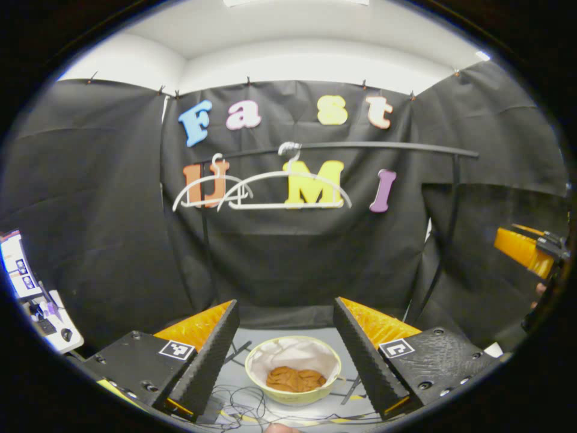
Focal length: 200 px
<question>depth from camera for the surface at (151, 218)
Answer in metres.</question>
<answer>0.950</answer>
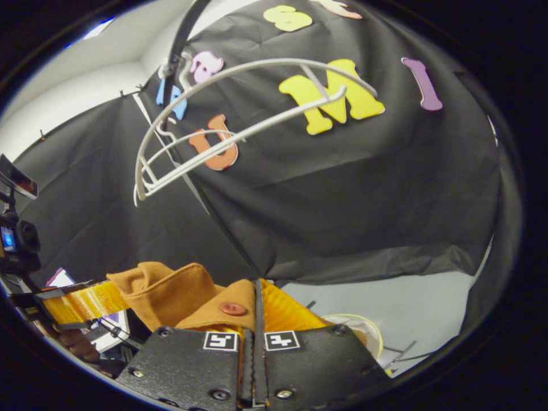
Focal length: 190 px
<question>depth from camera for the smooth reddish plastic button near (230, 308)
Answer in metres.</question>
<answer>0.082</answer>
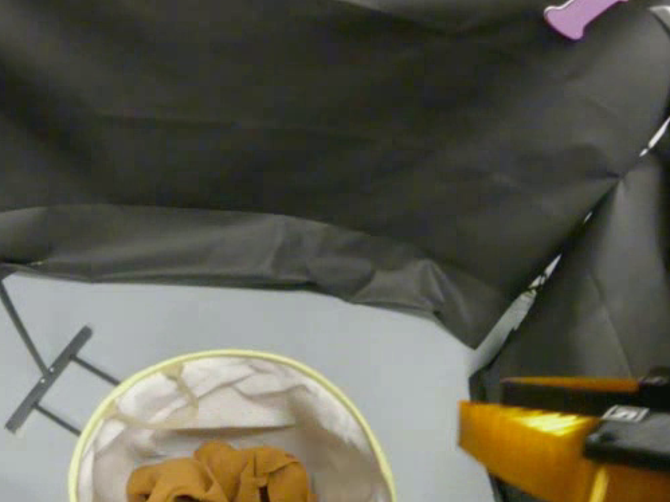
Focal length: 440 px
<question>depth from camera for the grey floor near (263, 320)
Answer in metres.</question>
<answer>1.145</answer>
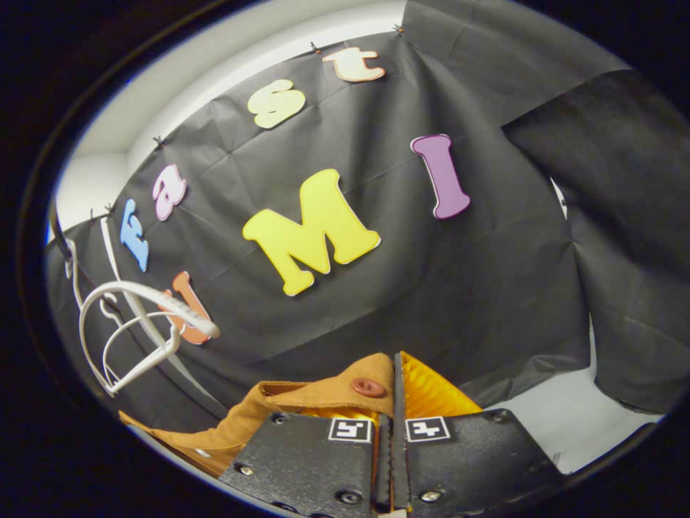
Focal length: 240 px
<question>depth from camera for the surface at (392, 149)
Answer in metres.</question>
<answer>0.624</answer>
